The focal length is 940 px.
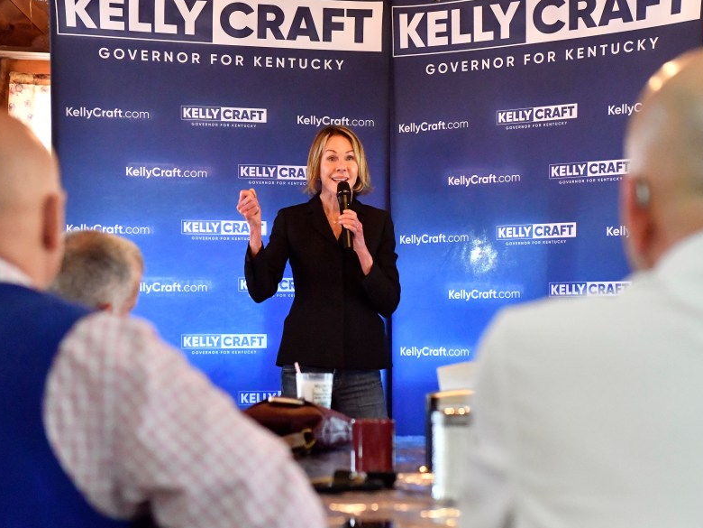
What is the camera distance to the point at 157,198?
16.4 ft

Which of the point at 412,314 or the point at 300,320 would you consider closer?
the point at 300,320

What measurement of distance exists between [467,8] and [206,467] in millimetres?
4430

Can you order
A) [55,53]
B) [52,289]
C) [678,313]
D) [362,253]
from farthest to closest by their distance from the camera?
[55,53] → [362,253] → [52,289] → [678,313]

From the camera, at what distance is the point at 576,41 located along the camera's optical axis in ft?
16.2

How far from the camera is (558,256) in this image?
16.1 feet

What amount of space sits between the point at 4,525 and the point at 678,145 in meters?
0.91

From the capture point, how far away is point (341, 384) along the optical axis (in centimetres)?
388

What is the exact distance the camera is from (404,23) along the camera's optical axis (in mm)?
5212

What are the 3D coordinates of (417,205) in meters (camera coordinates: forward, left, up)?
(5.19, -0.37, 0.32)

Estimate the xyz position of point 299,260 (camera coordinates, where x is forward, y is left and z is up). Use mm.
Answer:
(4005, 221, 15)

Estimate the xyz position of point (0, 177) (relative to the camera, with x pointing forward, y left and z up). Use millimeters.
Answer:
(1245, 468, 115)

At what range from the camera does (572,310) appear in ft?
3.35

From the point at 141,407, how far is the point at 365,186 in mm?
3092

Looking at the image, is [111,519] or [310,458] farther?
[310,458]

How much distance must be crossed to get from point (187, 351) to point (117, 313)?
9.10ft

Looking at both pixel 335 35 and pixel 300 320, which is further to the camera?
pixel 335 35

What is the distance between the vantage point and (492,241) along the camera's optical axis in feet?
16.6

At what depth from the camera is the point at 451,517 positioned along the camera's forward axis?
169cm

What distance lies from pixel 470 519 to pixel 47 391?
519mm

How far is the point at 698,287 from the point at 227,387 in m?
4.23

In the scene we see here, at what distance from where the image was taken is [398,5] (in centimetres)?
521

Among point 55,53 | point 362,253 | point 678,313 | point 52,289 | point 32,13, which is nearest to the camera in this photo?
point 678,313
